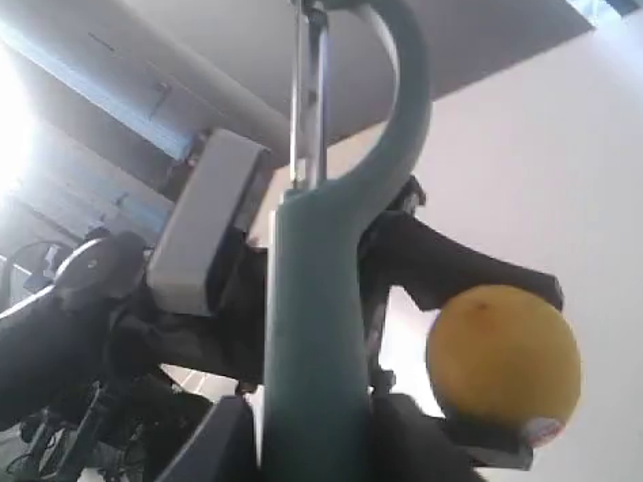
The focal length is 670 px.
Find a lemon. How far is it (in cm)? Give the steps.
Pixel: (505, 356)
Endpoints: (426, 358), (581, 358)
Apparent size = 581 − 426 = 155 px
Real size ≈ 5.5 cm
Depth = focal length × real size / apparent size = 670 × 5.5 / 155 = 23.8 cm
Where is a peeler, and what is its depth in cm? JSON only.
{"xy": [319, 380], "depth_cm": 10.5}
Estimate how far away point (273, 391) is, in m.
0.11
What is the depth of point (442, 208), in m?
0.90
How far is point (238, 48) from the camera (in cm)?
207.3
